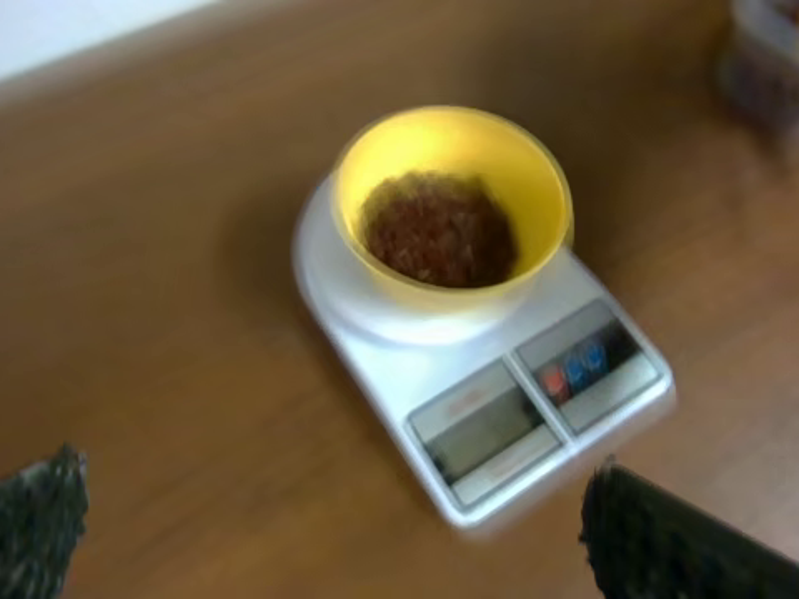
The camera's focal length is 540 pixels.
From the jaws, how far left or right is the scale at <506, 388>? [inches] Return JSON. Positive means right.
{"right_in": 3.5}
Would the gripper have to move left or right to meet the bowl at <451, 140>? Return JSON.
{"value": "right"}
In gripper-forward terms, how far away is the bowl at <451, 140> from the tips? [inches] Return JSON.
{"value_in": 9.9}
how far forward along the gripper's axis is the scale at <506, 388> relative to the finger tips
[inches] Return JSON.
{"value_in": 6.8}
